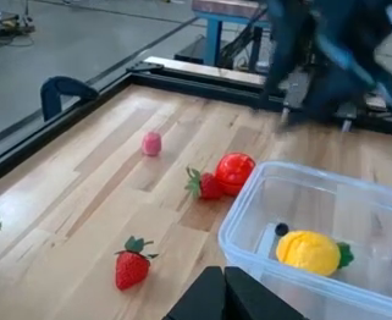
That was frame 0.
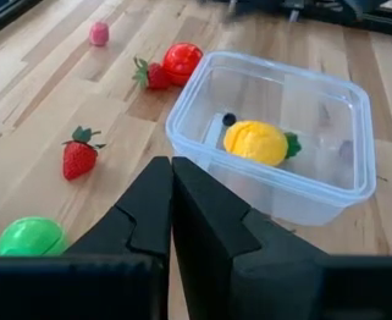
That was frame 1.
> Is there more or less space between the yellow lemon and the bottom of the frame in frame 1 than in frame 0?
More.
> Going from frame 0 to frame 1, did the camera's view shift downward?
Yes.
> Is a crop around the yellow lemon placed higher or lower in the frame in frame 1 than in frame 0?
Higher.
